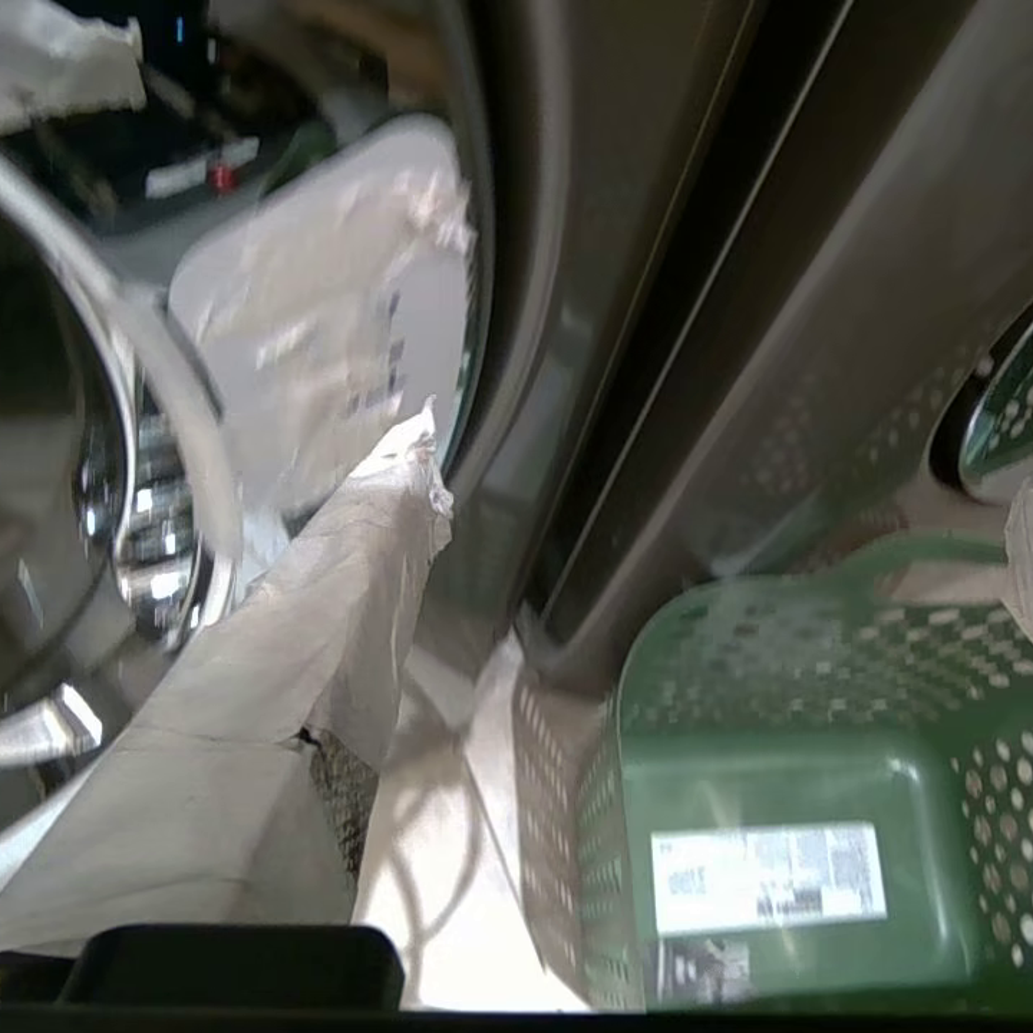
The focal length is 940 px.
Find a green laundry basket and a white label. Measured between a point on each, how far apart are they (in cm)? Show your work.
Green laundry basket: pixel (851, 851), depth ~ 76.1 cm
White label: pixel (768, 877), depth ~ 74.6 cm
Gap in the image plane ~ 7.1 cm
Depth gap = 76.1 - 74.6 = 1.5 cm
Total distance = sqrt(gap in the image plane**2 + depth gap**2) = sqrt(7.1**2 + 1.5**2) = 7.3 cm
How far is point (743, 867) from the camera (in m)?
0.746
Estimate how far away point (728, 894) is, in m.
0.734
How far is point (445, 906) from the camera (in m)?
0.686
